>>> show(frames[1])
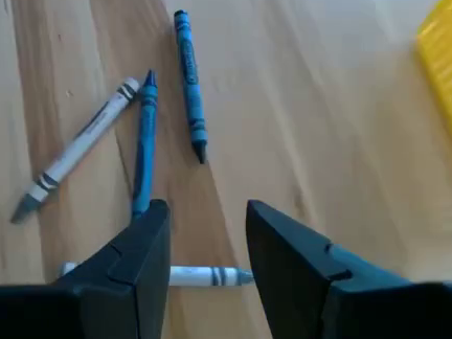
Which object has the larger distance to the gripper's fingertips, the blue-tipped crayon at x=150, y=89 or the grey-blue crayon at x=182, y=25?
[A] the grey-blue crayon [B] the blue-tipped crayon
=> [A] the grey-blue crayon
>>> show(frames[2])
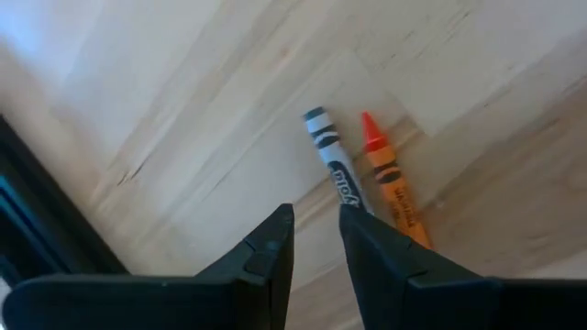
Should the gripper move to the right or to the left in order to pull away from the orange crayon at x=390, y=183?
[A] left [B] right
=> [A] left
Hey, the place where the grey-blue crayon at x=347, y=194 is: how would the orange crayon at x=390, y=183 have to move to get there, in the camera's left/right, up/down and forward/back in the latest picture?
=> 14 millimeters to the left; 4 millimeters down; 6 millimeters forward
